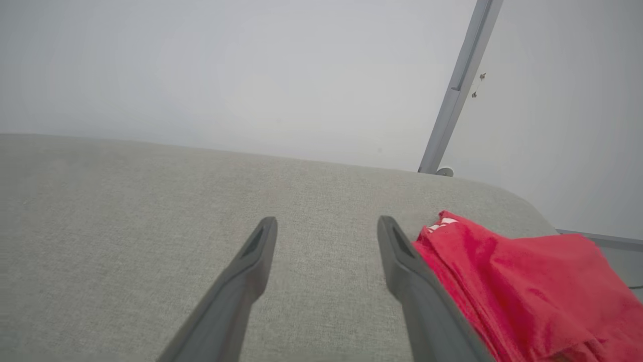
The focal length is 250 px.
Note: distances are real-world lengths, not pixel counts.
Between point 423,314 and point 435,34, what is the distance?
53.0 cm

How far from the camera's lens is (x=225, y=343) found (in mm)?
61

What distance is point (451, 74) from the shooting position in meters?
0.496

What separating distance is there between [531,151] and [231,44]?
738 millimetres

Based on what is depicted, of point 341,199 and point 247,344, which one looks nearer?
point 247,344

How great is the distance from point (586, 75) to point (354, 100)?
1.607ft

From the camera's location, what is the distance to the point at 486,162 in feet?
2.060

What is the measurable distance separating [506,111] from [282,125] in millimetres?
507

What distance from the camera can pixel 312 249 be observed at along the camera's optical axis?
0.829 feet

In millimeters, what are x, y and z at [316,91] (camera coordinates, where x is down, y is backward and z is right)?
(-193, -526, -12)

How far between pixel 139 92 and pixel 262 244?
619 millimetres

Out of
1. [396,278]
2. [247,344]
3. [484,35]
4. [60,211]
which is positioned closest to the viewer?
[396,278]

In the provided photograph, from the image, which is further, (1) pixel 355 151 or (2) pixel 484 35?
(1) pixel 355 151

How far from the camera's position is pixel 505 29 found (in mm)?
432

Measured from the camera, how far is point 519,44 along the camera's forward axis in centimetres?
44.7

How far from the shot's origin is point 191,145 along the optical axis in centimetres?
59.9

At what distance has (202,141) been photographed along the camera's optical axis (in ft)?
1.948

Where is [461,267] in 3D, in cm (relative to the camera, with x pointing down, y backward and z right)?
(6.7, -19.0, 10.9)

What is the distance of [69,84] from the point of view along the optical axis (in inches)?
20.20

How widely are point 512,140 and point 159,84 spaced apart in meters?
0.823

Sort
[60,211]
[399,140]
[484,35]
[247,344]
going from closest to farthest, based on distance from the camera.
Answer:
[247,344], [60,211], [484,35], [399,140]

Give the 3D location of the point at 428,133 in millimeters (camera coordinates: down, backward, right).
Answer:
(-113, -582, 255)
